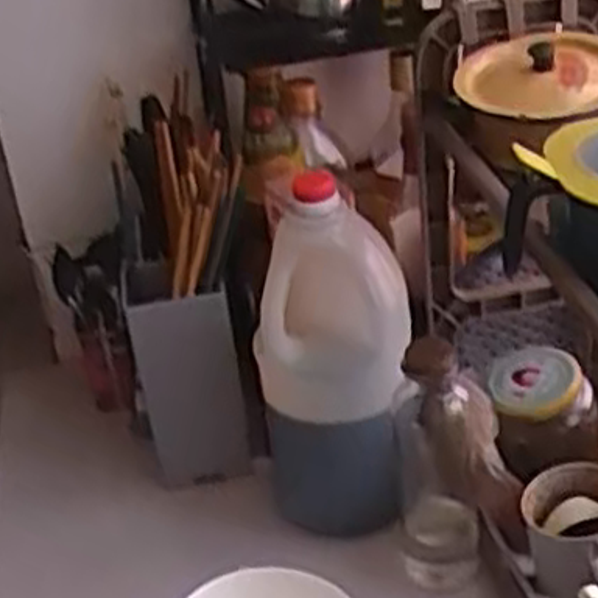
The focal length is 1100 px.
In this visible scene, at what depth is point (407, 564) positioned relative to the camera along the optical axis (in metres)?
0.843

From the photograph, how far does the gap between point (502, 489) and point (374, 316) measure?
0.162 meters

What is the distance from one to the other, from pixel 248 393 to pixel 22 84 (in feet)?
1.268

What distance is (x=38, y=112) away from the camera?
3.517 ft

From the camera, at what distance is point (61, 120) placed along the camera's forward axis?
107.0cm

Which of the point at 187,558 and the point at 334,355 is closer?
the point at 334,355

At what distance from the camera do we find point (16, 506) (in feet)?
3.297

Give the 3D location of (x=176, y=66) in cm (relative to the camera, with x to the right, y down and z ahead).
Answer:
(-10.7, -20.4, 97.9)

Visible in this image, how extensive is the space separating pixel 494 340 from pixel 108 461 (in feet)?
1.229

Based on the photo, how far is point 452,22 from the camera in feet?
2.407

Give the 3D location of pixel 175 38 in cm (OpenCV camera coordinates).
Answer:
(-10.8, -22.7, 96.9)

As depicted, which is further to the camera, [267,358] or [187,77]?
[187,77]

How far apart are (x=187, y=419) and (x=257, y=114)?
10.89 inches

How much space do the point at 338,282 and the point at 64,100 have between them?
40.4 centimetres

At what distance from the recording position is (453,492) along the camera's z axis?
85.9 centimetres

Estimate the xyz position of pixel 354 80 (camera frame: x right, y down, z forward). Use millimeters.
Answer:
(50, -196, 998)

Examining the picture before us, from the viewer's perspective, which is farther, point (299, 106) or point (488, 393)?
point (299, 106)

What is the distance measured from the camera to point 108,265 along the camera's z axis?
3.626 ft

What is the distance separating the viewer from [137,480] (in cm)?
99.6

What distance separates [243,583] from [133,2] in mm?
525

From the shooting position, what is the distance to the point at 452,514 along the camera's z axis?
0.865 metres
